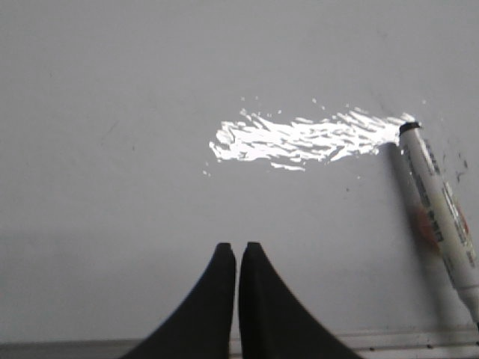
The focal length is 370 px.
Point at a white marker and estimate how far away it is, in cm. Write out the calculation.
Position in the image: (446, 218)
Edges: (431, 229), (463, 217)
Apparent size = √((463 - 431)² + (229 - 217)²) = 34 px
True size ≈ 1.9 cm
Depth = focal length · true size / apparent size = 370 · 1.9 / 34 = 20.7 cm
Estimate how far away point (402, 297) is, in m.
0.219
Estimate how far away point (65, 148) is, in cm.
23.2
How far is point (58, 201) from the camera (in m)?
0.220
